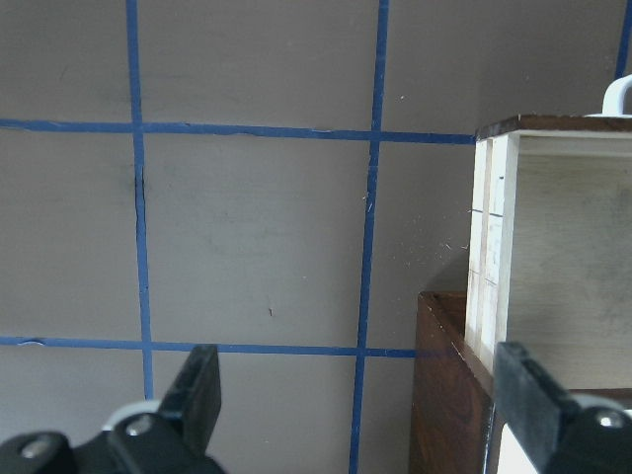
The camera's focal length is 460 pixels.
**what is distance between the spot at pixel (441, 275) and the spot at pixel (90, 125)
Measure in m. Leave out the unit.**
0.389

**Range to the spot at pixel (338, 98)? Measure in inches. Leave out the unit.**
17.8

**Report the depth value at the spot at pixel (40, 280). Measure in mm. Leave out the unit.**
487

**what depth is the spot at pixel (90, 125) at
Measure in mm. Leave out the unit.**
455

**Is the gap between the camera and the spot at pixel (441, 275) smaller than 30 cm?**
no

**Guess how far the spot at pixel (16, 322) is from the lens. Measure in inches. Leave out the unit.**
19.5

